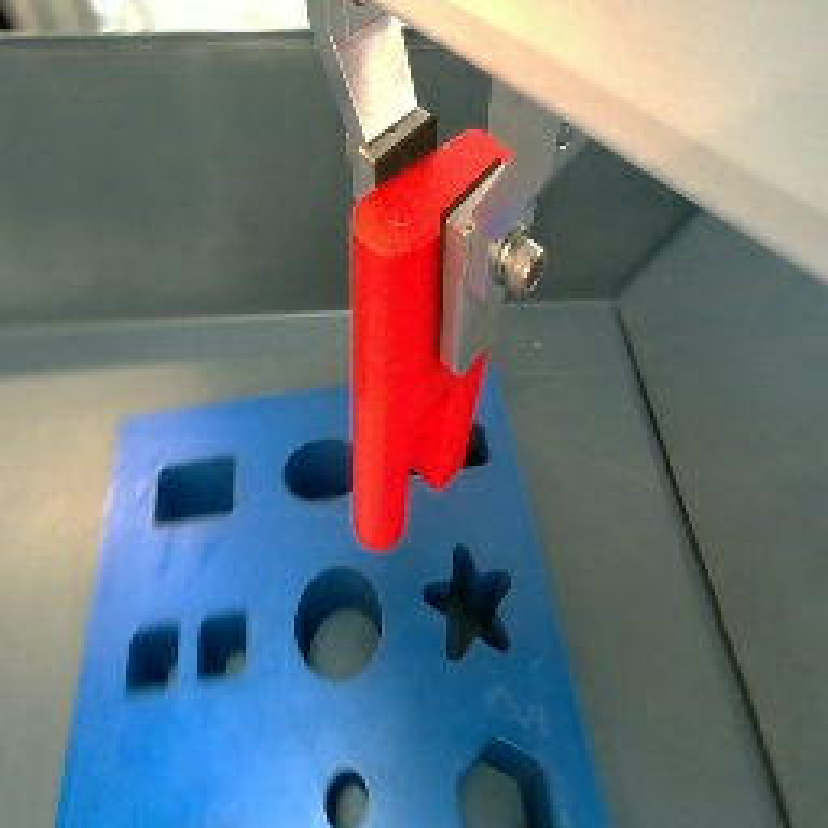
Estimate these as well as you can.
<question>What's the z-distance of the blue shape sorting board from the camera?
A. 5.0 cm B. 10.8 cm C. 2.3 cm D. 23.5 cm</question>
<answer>D</answer>
